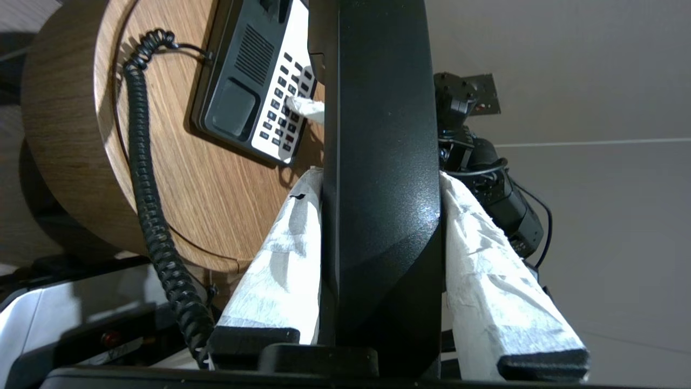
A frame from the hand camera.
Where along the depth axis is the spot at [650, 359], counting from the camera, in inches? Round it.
31 in
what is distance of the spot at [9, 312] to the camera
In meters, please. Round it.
0.50 m
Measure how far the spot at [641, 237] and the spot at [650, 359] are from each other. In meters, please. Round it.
0.27 m
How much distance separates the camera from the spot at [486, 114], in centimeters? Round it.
91 cm
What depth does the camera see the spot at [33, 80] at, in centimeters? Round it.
33 cm
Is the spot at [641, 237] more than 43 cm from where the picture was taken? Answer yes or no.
yes
